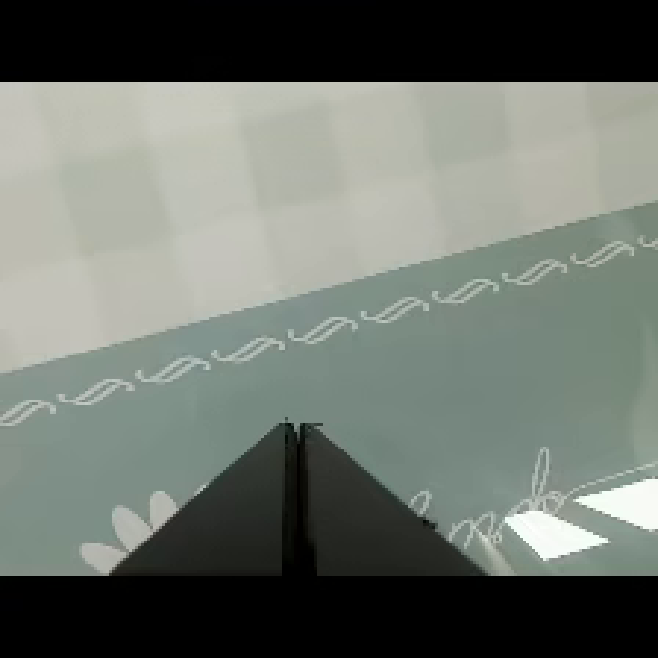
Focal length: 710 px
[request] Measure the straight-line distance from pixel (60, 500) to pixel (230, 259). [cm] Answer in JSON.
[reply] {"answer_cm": 13.4}
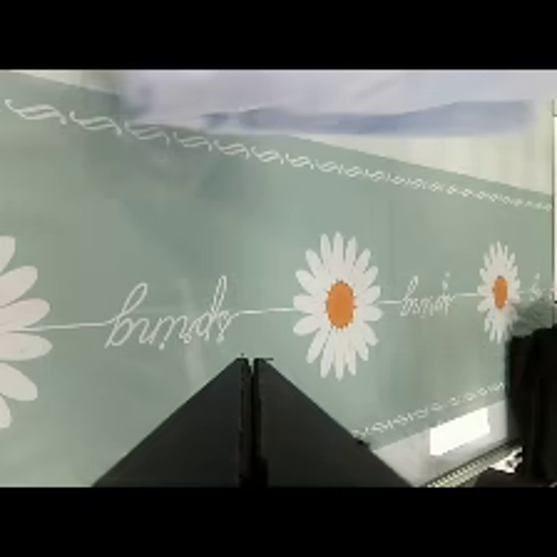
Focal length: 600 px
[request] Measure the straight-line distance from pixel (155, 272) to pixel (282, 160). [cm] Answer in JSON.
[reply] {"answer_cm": 14.2}
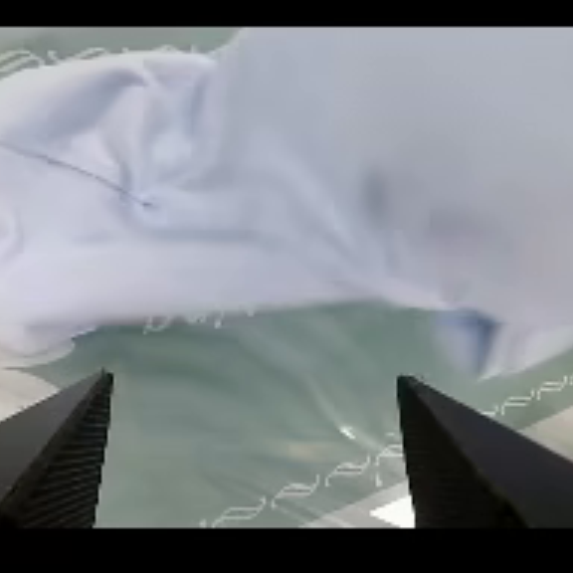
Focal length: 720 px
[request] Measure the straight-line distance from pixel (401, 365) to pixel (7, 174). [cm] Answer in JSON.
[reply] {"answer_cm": 23.6}
